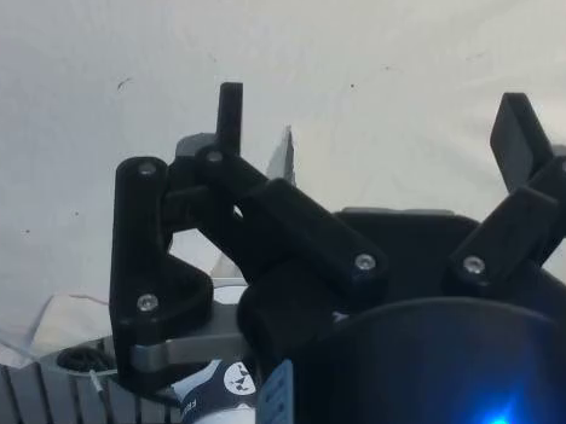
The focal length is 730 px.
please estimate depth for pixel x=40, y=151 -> ~684 mm
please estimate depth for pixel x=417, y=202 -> ~769 mm
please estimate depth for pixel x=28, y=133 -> ~668 mm
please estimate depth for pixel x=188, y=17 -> ~597 mm
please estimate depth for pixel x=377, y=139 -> ~706 mm
